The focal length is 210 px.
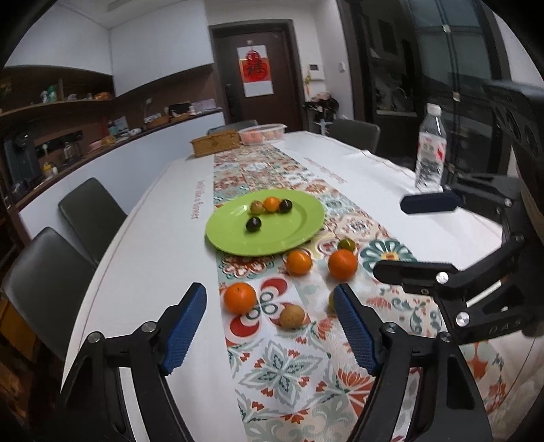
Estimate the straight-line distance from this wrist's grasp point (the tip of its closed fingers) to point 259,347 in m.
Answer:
0.111

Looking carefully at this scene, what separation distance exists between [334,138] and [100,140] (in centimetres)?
176.4

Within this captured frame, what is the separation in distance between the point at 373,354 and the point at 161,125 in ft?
7.133

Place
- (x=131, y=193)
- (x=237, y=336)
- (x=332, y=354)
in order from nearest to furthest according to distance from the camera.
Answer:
(x=332, y=354)
(x=237, y=336)
(x=131, y=193)

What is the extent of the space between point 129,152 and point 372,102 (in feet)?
7.391

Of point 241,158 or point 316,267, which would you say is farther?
point 241,158

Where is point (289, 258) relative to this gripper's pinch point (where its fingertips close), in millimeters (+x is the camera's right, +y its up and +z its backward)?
(26, -1, -139)

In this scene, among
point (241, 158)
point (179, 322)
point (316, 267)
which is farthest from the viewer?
point (241, 158)

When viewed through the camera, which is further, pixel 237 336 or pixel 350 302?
pixel 237 336

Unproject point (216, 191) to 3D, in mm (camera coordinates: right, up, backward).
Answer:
(-151, 112, -567)

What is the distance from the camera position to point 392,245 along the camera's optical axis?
11.36 inches

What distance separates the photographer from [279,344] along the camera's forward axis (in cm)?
19.7

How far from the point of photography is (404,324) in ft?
0.597

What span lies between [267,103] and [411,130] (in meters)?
1.761

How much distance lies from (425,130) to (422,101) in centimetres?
292.5

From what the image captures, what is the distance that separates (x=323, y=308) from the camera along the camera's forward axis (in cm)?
22.6

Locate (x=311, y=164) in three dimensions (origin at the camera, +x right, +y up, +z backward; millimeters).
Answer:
(136, 213, -640)

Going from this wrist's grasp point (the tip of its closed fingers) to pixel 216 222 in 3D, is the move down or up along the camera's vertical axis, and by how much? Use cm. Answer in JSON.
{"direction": "up", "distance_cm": 5.0}

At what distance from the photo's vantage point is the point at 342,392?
14.1cm

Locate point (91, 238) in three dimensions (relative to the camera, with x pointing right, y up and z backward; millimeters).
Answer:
(-819, -36, -703)

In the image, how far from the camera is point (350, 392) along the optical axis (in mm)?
139

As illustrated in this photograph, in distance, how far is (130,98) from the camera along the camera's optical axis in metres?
1.506

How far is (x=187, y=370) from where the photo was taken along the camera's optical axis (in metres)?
0.177

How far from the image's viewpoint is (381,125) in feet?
5.802

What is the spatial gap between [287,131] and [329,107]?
2.154 feet

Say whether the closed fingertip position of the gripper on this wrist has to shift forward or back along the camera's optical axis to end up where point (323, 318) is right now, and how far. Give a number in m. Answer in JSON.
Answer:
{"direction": "forward", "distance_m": 0.085}

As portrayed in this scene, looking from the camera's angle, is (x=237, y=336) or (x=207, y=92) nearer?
(x=237, y=336)
